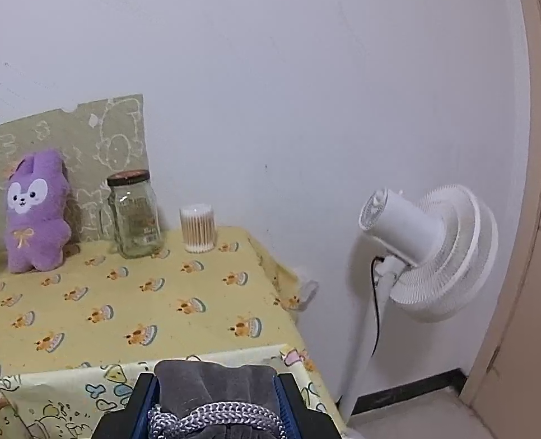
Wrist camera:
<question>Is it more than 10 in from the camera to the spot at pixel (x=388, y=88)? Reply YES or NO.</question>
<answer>YES</answer>
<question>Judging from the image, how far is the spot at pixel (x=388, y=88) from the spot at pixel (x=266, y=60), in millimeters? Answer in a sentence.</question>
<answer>The actual distance between the spot at pixel (x=388, y=88) and the spot at pixel (x=266, y=60) is close to 278 mm.</answer>
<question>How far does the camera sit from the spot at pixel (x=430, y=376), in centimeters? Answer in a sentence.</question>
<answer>From where the picture was taken, the spot at pixel (x=430, y=376) is about 107 cm away.</answer>
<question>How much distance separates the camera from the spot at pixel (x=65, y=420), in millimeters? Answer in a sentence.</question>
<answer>The spot at pixel (x=65, y=420) has a depth from the camera of 155 mm.</answer>
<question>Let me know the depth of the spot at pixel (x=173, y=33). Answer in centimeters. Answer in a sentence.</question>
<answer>The distance from the camera to the spot at pixel (x=173, y=33) is 57 cm.</answer>
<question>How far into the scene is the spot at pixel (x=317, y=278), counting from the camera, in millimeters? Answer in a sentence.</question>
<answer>The camera is separated from the spot at pixel (x=317, y=278) by 800 mm.</answer>
